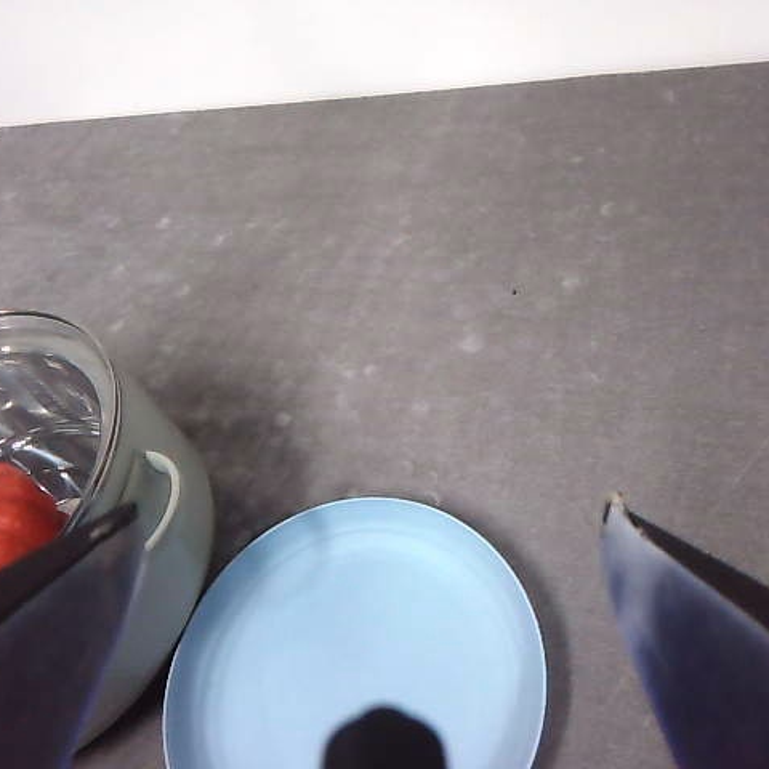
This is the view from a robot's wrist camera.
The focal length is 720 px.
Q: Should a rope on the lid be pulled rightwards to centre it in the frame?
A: yes
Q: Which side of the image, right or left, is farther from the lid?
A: right
